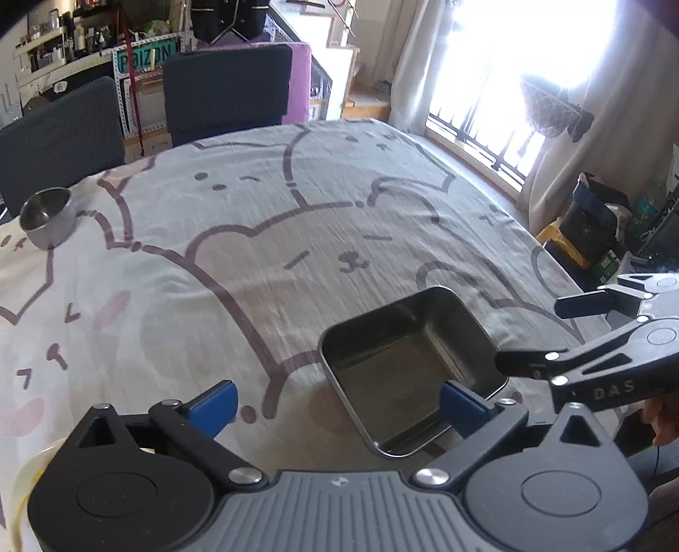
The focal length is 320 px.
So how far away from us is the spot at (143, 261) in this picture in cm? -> approximately 28.6 centimeters
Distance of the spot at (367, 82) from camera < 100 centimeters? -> no
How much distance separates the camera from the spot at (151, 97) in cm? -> approximately 123.1 centimeters
